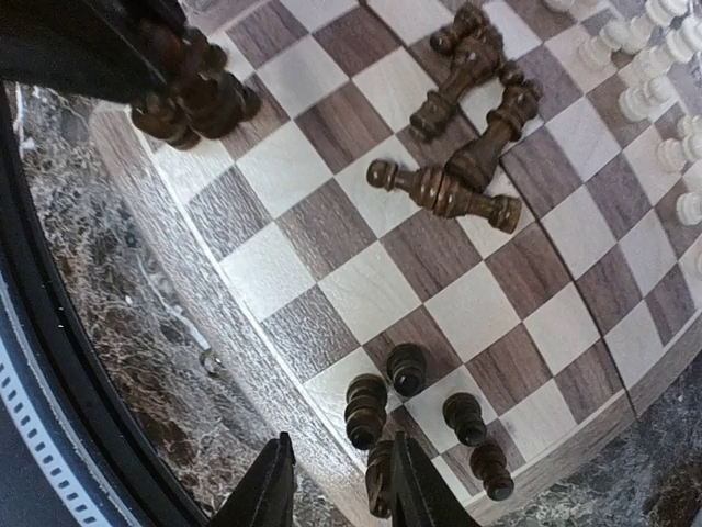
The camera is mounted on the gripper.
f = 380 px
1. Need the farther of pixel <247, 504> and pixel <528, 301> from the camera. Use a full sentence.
Between pixel <247, 504> and pixel <528, 301>, the greater distance from the camera belongs to pixel <528, 301>.
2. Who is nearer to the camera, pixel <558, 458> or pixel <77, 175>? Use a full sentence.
Looking at pixel <558, 458> and pixel <77, 175>, what sits nearer the lens is pixel <558, 458>.
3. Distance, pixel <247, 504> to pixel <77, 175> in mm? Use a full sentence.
Pixel <247, 504> and pixel <77, 175> are 214 mm apart.
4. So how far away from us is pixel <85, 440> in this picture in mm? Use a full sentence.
The camera depth at pixel <85, 440> is 190 mm.
